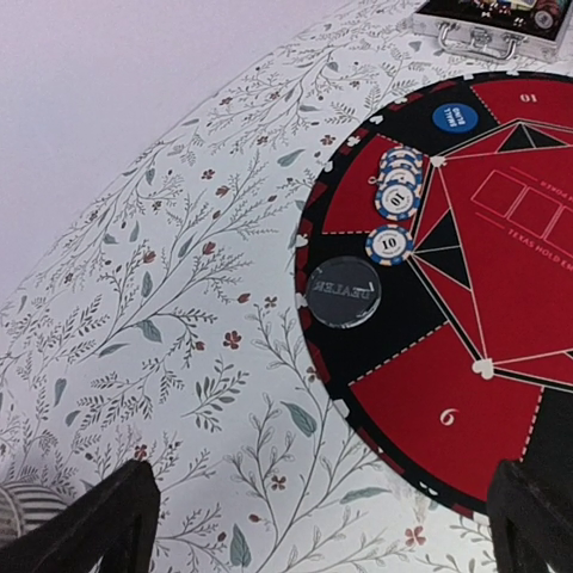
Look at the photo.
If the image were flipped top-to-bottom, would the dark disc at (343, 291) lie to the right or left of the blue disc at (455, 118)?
left
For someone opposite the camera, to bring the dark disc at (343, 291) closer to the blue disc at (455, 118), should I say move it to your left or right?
left
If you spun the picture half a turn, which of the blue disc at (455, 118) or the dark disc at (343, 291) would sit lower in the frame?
the blue disc
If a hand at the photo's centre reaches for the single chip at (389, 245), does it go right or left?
right
